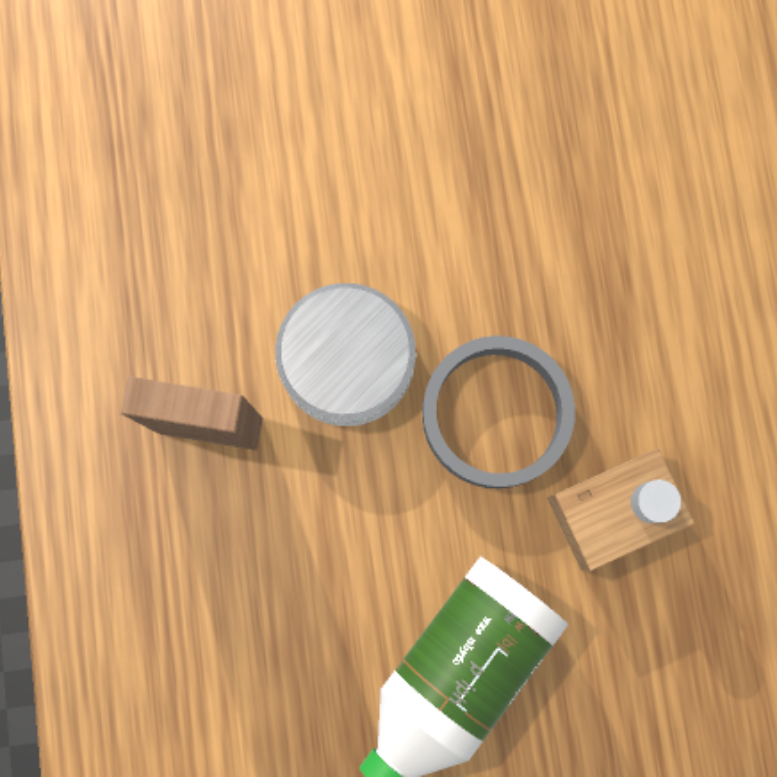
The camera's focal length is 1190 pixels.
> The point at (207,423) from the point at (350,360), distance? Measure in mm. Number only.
113
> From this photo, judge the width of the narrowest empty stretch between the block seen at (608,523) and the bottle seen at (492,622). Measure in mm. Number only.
33
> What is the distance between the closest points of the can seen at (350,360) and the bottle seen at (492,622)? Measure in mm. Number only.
103
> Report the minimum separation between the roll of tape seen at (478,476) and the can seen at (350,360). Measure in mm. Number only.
11
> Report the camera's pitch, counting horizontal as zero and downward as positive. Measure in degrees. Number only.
82
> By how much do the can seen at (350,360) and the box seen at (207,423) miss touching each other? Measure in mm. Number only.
21
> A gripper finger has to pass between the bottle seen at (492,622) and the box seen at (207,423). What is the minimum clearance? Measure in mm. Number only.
147
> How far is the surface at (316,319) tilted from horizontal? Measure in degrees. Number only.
0
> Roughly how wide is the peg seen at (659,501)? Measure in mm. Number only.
24
